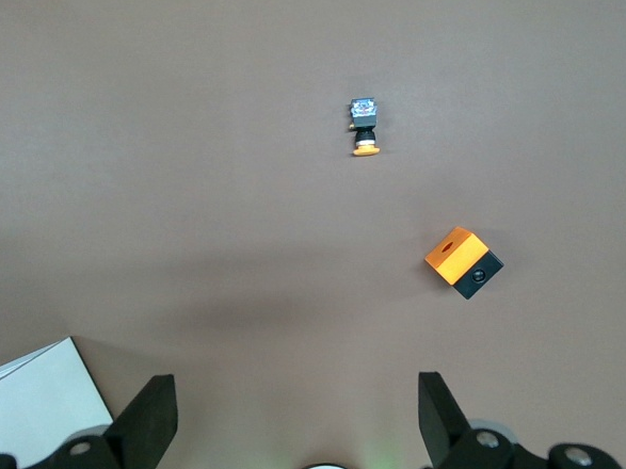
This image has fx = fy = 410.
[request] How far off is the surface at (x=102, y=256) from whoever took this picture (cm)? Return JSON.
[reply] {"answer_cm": 66}
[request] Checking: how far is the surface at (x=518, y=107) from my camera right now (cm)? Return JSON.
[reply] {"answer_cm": 59}
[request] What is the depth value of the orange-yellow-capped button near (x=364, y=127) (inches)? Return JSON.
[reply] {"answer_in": 23}
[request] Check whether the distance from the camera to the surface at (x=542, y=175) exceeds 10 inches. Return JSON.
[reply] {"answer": true}
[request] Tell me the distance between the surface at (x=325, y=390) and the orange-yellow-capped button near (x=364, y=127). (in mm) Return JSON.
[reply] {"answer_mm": 424}
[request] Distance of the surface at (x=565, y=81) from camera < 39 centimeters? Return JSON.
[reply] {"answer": false}
